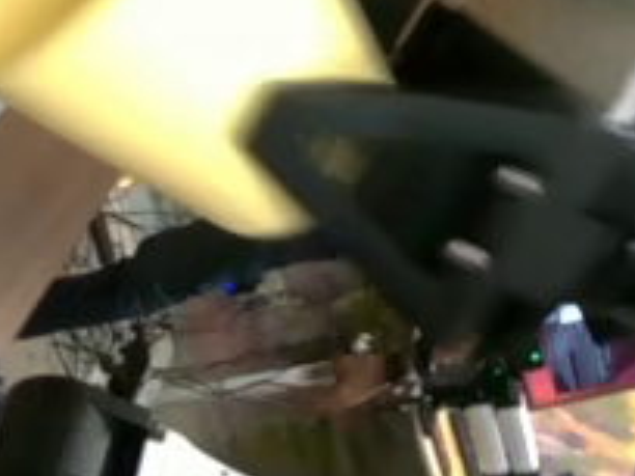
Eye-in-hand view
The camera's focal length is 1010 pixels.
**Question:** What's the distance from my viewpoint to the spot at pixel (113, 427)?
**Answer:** Roughly 0.456m.

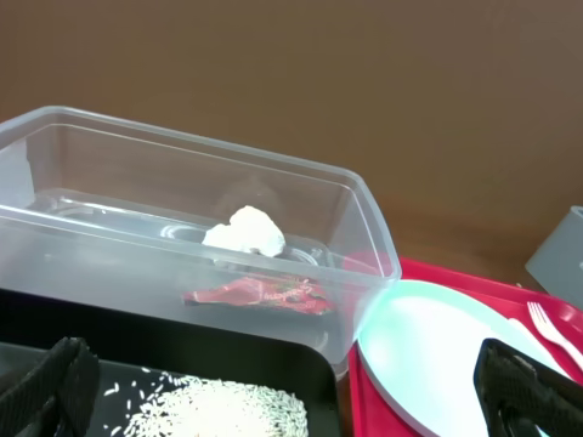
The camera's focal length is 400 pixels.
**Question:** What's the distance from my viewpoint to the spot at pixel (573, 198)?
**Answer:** Roughly 0.660m.

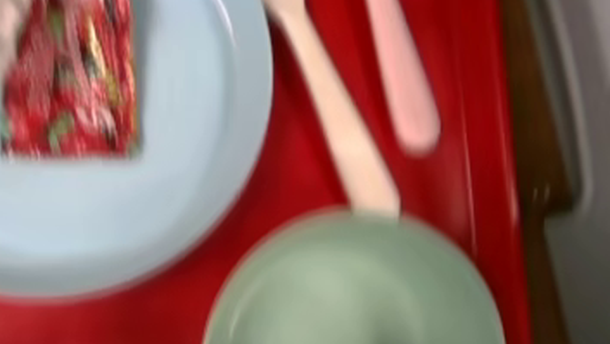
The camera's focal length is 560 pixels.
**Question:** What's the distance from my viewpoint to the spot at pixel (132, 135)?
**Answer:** Roughly 0.236m.

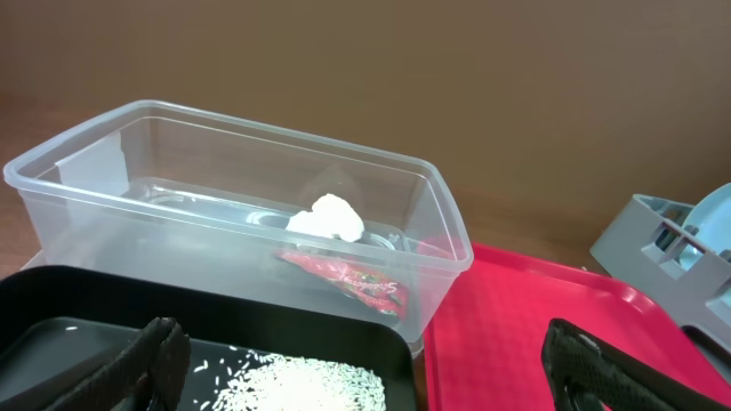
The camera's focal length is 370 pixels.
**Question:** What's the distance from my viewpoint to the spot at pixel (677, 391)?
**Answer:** Roughly 0.060m.

